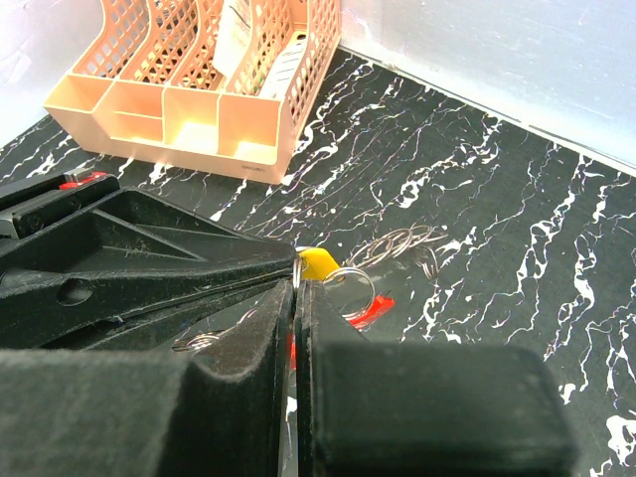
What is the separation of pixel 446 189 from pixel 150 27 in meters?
0.479

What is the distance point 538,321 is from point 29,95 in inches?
31.49

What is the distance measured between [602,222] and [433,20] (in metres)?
0.342

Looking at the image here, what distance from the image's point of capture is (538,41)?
47.0cm

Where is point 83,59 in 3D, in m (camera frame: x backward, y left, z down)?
(-0.551, 0.335, -0.261)

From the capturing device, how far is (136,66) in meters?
0.546

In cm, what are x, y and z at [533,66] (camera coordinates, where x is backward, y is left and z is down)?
(-49.2, -27.3, -22.4)

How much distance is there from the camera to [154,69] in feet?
1.924

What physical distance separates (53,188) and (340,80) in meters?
0.527

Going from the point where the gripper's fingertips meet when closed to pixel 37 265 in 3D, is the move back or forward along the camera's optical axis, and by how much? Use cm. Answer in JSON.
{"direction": "back", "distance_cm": 2.6}

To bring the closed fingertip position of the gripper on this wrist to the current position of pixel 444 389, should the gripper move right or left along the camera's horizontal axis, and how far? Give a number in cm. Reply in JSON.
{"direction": "right", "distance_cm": 1.8}

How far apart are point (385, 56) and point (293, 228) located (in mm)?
335

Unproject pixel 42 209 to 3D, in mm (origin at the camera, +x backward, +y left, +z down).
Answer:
(-131, 94, -11)

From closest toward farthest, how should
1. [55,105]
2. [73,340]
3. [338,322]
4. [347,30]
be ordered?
1. [338,322]
2. [73,340]
3. [55,105]
4. [347,30]

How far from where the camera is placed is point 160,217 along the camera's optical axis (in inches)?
6.76

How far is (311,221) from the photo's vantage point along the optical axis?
0.489 meters

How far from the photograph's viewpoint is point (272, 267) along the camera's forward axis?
152mm

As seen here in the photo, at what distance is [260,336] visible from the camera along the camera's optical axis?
0.088 meters

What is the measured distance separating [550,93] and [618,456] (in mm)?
415

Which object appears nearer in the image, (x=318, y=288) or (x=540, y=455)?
(x=540, y=455)

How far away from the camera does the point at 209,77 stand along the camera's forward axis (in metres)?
0.575

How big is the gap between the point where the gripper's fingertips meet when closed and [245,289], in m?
0.020

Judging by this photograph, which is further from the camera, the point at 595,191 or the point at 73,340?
the point at 595,191

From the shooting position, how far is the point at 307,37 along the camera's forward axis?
20.22 inches

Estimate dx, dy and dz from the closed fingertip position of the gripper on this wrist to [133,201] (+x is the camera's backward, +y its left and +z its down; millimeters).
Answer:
(-21, 73, -35)

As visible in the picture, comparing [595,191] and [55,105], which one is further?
[55,105]

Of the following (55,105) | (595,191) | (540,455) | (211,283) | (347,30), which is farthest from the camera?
(347,30)
